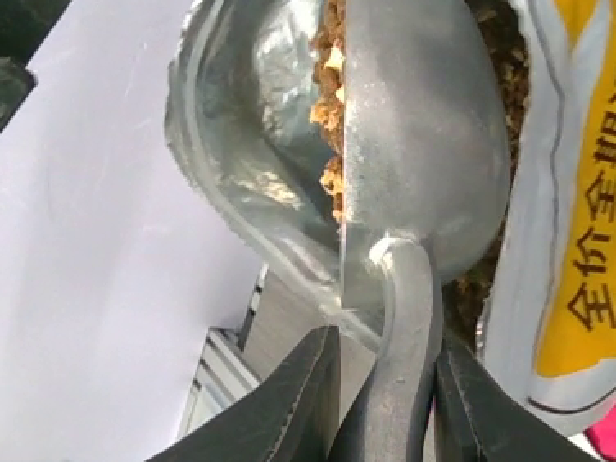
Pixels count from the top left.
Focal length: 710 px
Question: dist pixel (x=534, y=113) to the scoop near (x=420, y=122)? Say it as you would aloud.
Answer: four centimetres

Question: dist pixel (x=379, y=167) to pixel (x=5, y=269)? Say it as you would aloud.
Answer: sixty-nine centimetres

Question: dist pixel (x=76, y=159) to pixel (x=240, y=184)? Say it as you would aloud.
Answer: fifty-one centimetres

